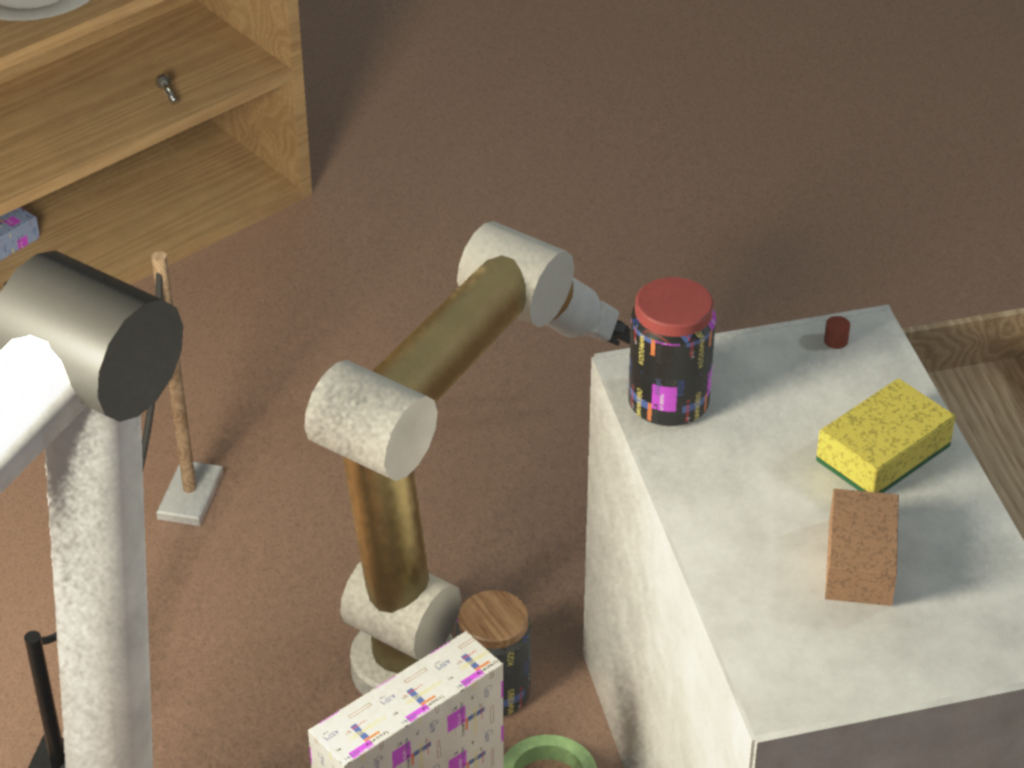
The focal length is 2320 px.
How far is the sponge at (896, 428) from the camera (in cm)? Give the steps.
Physical size ≈ 12.1 cm
Endpoints: (834, 473), (935, 402)
Size in pixels = √((935 − 834)² + (473 − 402)²) = 123 px
Distance = focal length × physical size / size in pixels = 2320 × 12.1 / 123 = 228.2 cm
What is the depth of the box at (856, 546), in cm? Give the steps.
Physical size ≈ 6.1 cm
Endpoints: (828, 545), (897, 549)
Size in pixels = √((897 − 828)² + (549 − 545)²) = 69 px
Distance = focal length × physical size / size in pixels = 2320 × 6.1 / 69 = 205.1 cm
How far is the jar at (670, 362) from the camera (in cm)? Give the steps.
Physical size ≈ 14.4 cm
Endpoints: (668, 425), (675, 277)
Size in pixels = √((675 − 668)² + (425 − 277)²) = 148 px
Distance = focal length × physical size / size in pixels = 2320 × 14.4 / 148 = 225.7 cm
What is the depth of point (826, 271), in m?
3.122
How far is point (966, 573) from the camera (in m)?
2.098
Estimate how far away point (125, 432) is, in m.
1.969
